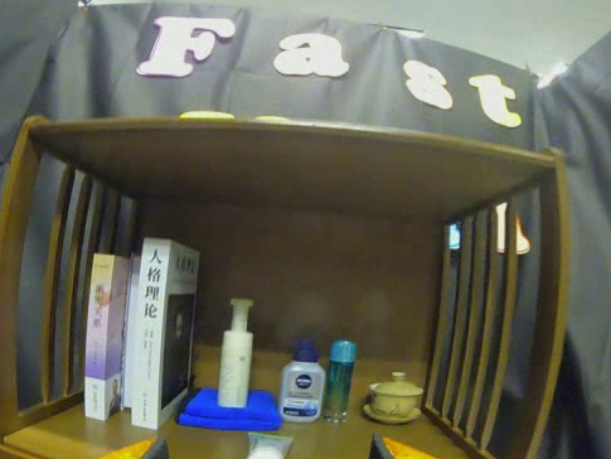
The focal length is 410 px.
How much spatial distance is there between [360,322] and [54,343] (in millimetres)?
472

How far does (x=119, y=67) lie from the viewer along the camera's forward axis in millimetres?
1108

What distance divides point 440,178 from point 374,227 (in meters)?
0.253

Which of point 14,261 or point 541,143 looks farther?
point 541,143

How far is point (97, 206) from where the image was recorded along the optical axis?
538 mm

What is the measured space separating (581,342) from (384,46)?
122.7 cm

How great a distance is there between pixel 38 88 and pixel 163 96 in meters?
0.413

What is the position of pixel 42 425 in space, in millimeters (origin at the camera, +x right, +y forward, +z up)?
(-307, 355, -252)

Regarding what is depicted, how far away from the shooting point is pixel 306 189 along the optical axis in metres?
0.572

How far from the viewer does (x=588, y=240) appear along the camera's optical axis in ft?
3.372

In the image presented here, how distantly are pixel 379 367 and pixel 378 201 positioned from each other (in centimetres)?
31.2

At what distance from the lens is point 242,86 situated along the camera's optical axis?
118.4 cm

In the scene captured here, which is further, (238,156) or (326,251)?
(326,251)

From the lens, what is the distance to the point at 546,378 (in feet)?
1.018

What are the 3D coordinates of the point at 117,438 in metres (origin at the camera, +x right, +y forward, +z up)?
(-0.212, 0.374, -0.265)

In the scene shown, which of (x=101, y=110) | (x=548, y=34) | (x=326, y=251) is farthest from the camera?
(x=548, y=34)

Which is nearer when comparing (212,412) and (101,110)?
(212,412)

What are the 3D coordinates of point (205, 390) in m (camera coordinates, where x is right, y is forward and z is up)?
(-0.150, 0.568, -0.277)

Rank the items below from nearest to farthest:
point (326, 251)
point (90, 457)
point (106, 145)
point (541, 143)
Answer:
point (90, 457)
point (106, 145)
point (326, 251)
point (541, 143)

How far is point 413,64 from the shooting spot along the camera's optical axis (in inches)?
50.71

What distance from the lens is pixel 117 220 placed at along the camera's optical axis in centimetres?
59.9

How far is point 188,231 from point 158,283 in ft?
0.799

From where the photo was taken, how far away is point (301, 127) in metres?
0.372
